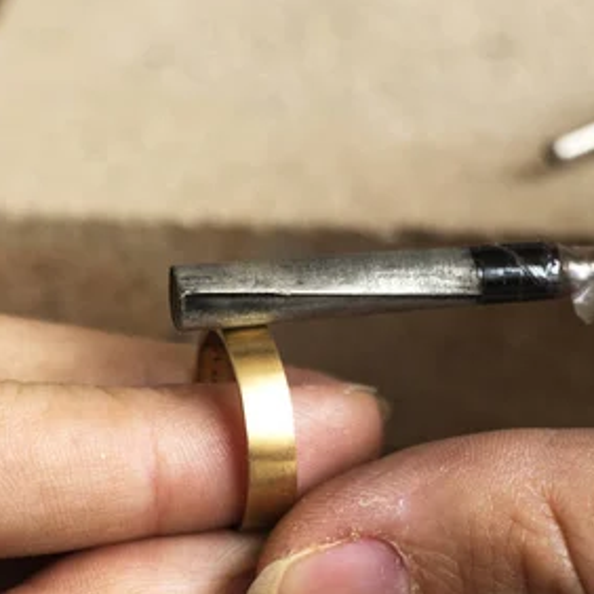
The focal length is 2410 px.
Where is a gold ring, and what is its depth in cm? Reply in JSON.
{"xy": [260, 418], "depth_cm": 24.1}
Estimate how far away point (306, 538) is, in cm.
24.0
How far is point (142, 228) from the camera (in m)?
0.290
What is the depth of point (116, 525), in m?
0.253
